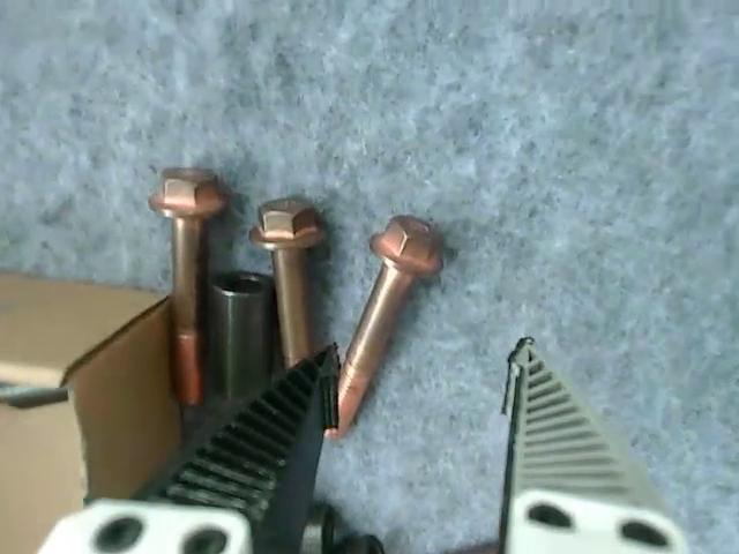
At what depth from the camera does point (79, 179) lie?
0.503 feet

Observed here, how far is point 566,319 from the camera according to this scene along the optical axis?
147 mm

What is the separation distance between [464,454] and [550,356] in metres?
0.04

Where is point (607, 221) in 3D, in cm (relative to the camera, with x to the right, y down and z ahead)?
(6.2, -1.4, 13.6)

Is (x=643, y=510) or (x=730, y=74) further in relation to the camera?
(x=730, y=74)

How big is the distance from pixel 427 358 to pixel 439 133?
6.5 centimetres

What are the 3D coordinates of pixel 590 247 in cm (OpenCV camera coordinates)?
(5.9, -0.8, 13.9)

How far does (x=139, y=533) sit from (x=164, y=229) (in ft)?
0.33

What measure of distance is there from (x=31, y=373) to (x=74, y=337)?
1.5cm

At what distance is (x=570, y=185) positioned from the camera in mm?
135

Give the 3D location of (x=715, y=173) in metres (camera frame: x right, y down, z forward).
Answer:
(0.086, -0.025, 0.130)

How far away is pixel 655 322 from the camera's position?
0.472 ft

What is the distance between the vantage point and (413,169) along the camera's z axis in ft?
0.46

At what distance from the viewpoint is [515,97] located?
5.11 inches

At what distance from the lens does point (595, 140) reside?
0.428 feet

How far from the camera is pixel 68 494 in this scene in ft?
0.64

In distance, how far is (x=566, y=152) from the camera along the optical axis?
0.13m

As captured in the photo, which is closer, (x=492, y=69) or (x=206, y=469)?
(x=206, y=469)

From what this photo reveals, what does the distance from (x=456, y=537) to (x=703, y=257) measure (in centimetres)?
11.7

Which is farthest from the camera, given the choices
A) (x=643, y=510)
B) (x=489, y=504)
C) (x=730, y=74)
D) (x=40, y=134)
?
(x=489, y=504)

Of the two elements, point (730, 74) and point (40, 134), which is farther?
point (40, 134)

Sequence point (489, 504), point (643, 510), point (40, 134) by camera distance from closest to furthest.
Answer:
1. point (643, 510)
2. point (40, 134)
3. point (489, 504)

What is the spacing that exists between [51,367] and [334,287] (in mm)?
73
